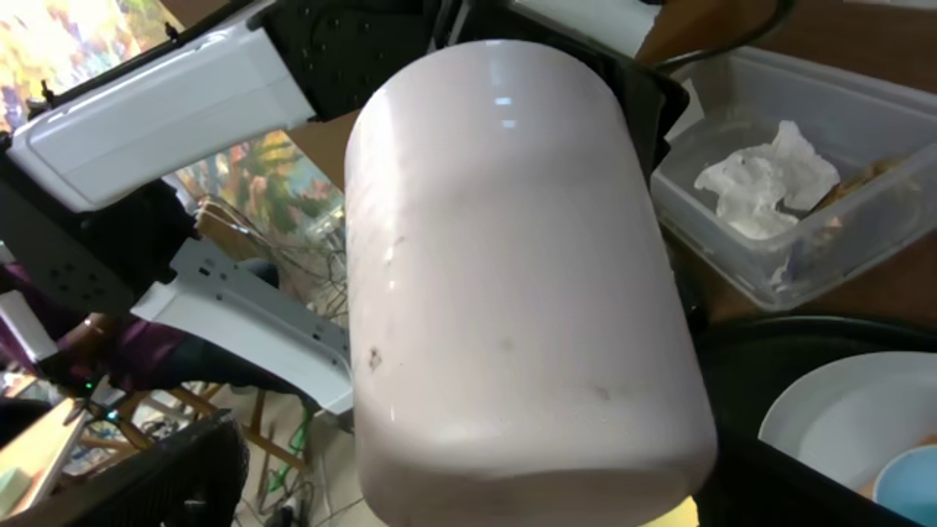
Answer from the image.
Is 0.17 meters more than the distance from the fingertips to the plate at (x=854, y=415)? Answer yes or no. No
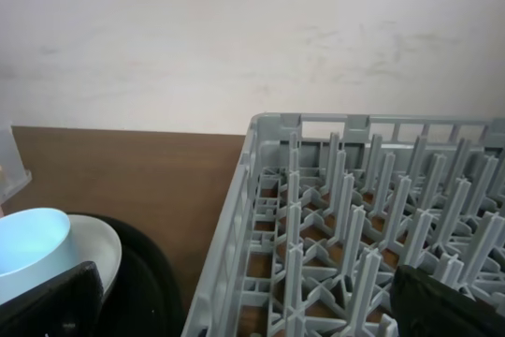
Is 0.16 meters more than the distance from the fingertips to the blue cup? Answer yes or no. No
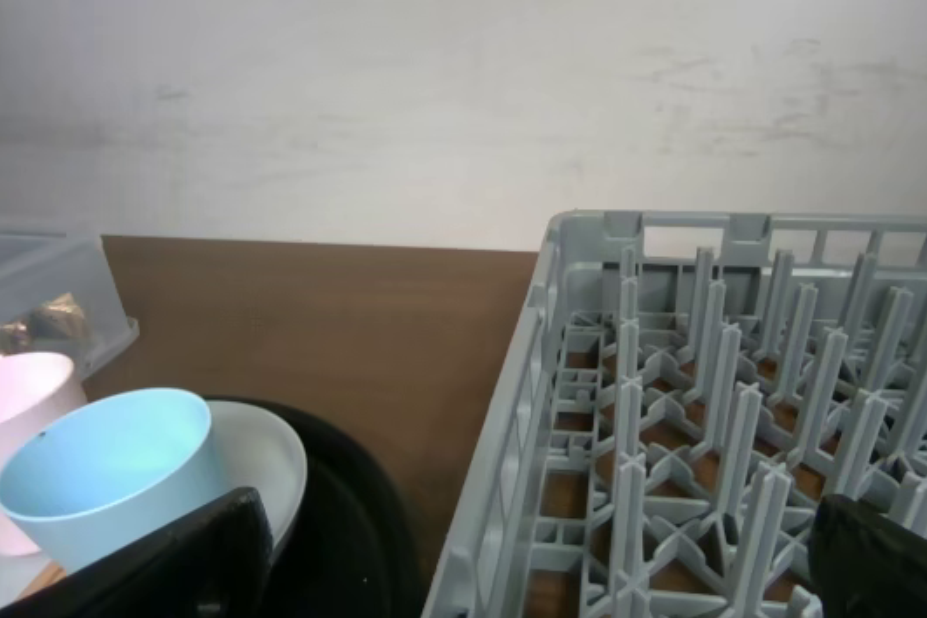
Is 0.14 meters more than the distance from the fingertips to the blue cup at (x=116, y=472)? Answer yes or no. No
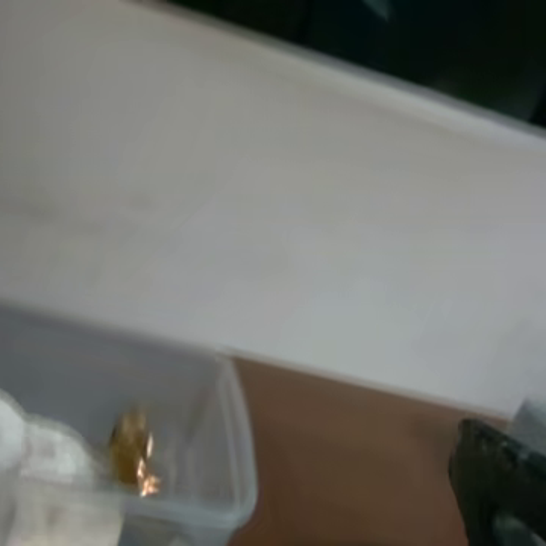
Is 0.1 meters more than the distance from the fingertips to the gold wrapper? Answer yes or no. No
